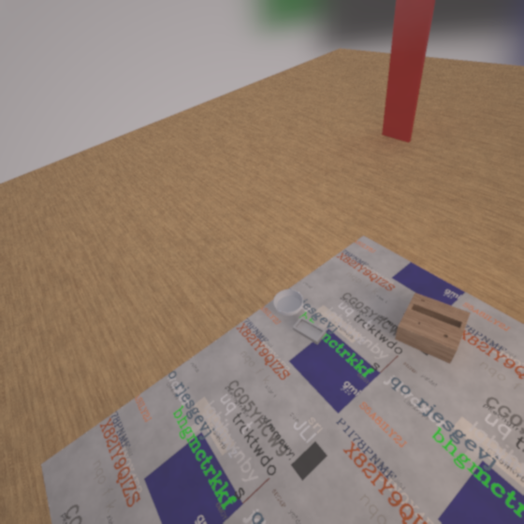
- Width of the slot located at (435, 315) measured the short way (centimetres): 1.9
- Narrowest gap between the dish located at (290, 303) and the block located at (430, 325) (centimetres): 24.2
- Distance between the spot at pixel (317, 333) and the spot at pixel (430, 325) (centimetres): 26.2
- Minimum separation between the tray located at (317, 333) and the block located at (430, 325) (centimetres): 16.5
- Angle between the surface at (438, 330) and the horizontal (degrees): 1
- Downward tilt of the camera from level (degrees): 44
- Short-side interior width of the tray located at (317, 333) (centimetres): 3.0
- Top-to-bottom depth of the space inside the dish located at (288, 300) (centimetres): 2.0
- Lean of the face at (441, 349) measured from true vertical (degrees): 1
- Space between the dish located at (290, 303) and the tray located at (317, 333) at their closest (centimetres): 1.6
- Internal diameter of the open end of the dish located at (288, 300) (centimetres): 7.8
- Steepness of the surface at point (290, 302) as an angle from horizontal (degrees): 0
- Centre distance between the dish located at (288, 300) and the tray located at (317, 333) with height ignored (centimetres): 9.9
